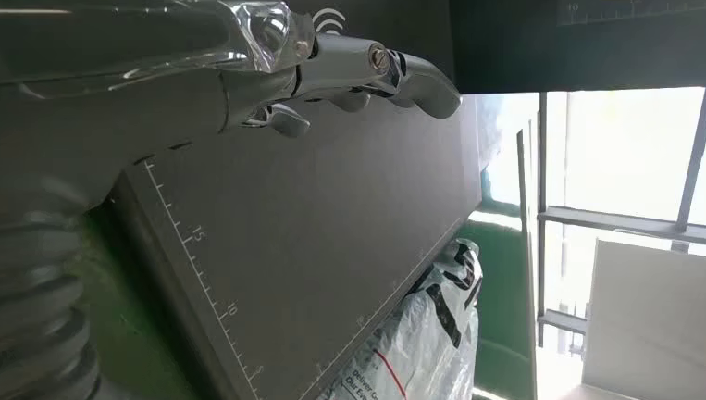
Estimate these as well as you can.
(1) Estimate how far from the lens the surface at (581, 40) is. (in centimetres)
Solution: Close to 32.2 centimeters.
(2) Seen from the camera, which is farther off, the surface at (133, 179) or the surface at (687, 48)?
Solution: The surface at (687, 48), it's more distant.
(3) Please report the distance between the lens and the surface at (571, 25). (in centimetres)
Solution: I'd estimate 32.2 centimeters.
